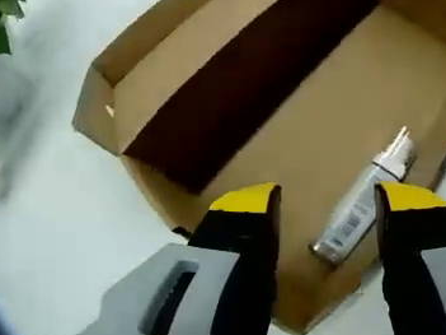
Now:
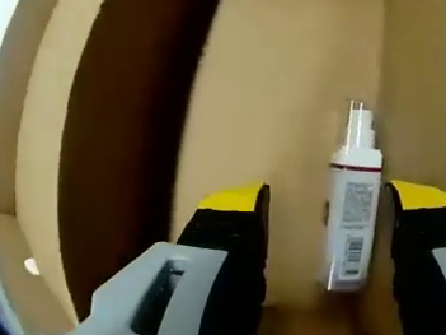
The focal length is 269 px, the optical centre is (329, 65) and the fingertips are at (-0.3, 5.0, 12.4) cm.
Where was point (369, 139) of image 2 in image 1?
[403, 155]
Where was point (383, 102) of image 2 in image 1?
[429, 137]
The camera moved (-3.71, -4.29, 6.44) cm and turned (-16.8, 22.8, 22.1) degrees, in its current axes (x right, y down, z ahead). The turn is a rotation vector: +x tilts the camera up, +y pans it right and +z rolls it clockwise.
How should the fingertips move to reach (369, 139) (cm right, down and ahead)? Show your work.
Same point in image 1: (403, 155)
Lens distortion: small
With the camera's turn undone = (403, 155) rotated by (16.8, -22.8, -22.1) degrees = (306, 60)
Disparity in y = 60 − 139 = -79 px
Pixels from centre = 60 − 65 = -5 px
Depth = (focal length × move down − pixels from centre × move ahead) / disparity = (269 × (-4.29) − (-5) × 6.44) / (-79) = (-1154.01 − (-32.2)) / (-79) = -1121.81 / (-79) = 14.2 cm
Right of the camera = (x − centre x) × depth / focal length = (369 − 329) × 14.2 / 269 = 2.1 cm
Down from the camera = (y − centre y) × depth / focal length = (139 − 65) × 14.2 / 269 = 3.9 cm
From the fingertips = (right, down, depth) − fingertips = (2.1, 3.9, 14.2) − (-0.3, 5.0, 12.4) = (2.4, -1.1, 1.8) cm
Is that point where the fingertips would close? no
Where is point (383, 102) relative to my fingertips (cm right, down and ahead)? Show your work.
Same point in image 1: (429, 137)
Lens distortion: too large to triangulate
Depth by eye ≈ 17.7 cm
Right of the camera = (x − centre x) × depth / focal length = (383 − 329) × 17.7 / 269 = 3.6 cm
Down from the camera = (y − centre y) × depth / focal length = (102 − 65) × 17.7 / 269 = 2.4 cm
From the fingertips = (right, down, depth) − fingertips = (3.6, 2.4, 17.7) − (-0.3, 5.0, 12.4) = (3.9, -2.6, 5.3) cm
Is that point where the fingertips would close? no
